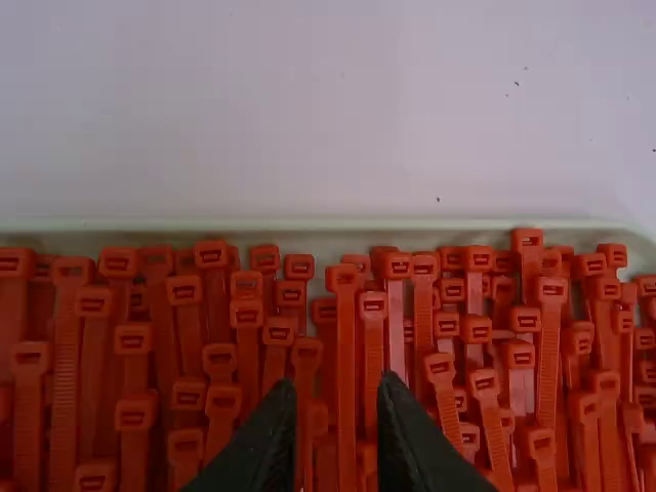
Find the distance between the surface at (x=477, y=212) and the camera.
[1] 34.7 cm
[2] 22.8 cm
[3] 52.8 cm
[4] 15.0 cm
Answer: 4
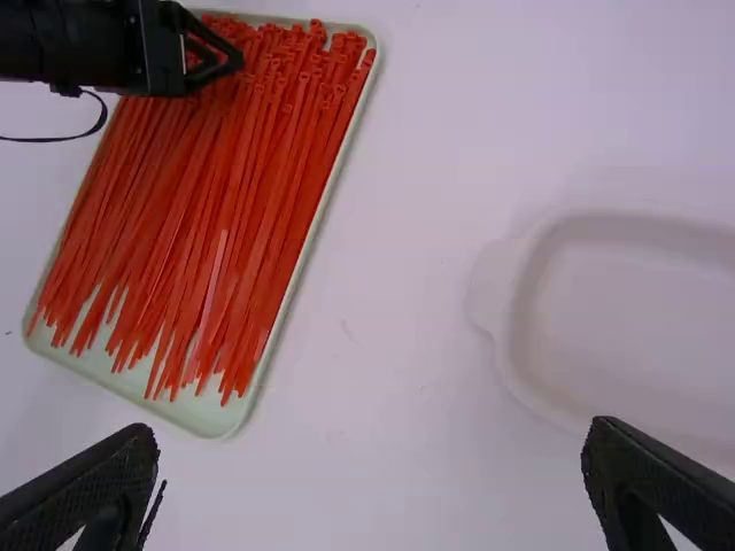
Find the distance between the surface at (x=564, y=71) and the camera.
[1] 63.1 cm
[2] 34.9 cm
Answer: 2
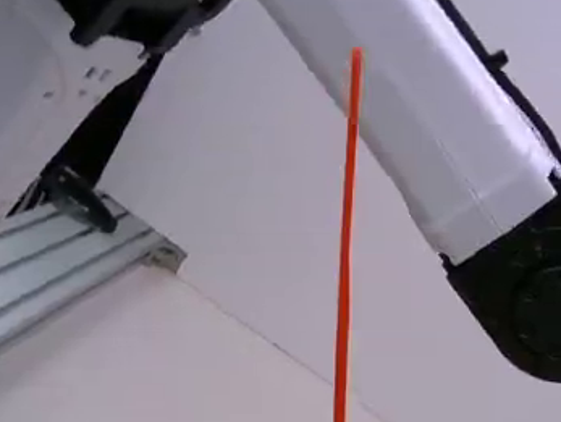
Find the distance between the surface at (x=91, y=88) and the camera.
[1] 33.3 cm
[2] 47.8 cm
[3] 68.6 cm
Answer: 1
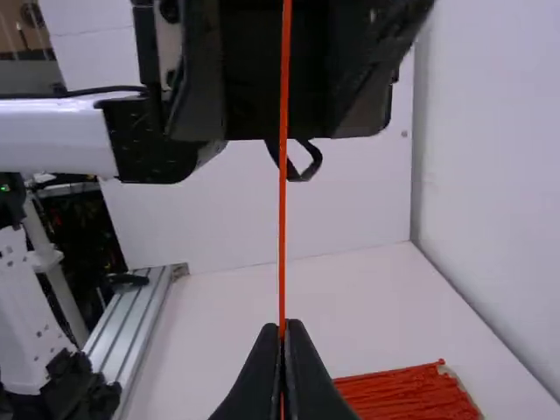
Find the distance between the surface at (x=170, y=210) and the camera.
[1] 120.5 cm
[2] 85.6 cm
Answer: 2
